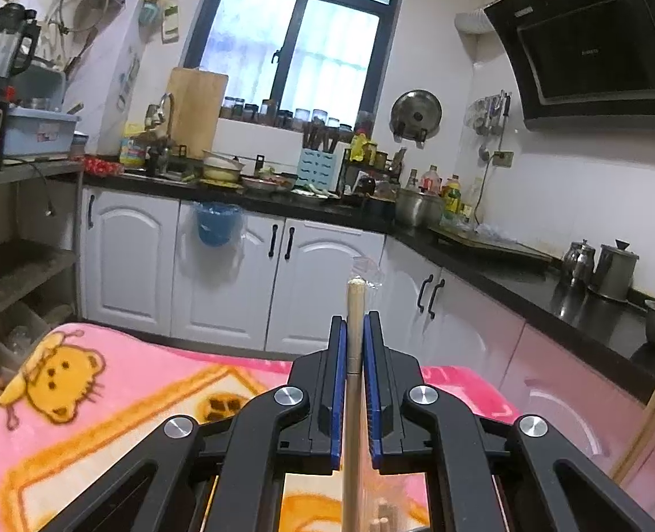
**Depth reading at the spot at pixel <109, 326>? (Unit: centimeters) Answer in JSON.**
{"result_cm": 130}

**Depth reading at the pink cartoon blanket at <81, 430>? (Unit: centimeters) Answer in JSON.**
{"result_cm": 31}

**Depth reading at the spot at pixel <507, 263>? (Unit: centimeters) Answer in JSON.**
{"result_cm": 99}

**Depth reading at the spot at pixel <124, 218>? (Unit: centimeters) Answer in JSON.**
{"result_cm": 119}

